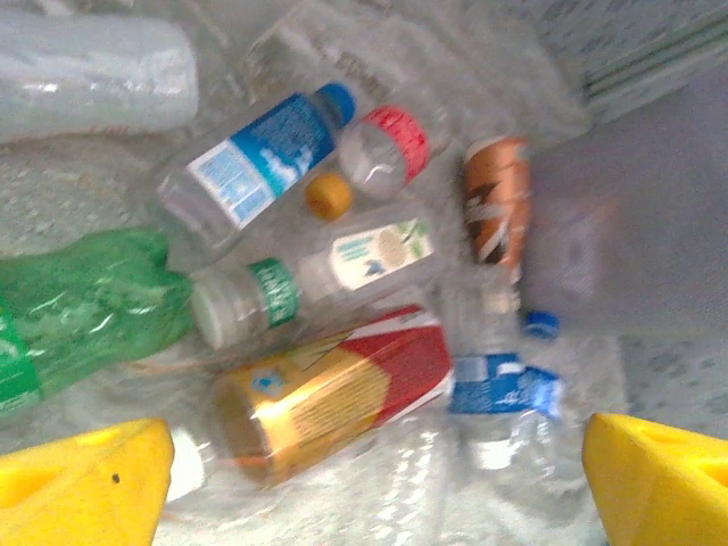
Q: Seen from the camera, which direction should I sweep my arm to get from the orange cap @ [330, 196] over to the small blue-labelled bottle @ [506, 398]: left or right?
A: Right
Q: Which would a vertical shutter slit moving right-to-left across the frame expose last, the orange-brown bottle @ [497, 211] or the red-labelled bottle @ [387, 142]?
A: The red-labelled bottle
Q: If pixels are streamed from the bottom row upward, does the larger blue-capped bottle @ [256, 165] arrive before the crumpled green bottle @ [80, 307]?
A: No
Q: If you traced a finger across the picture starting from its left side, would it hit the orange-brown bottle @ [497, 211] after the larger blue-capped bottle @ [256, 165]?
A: Yes
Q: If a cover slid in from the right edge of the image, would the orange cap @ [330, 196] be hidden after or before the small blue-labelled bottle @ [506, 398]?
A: After
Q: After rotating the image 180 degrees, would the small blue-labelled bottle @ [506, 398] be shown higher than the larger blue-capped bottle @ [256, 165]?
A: Yes
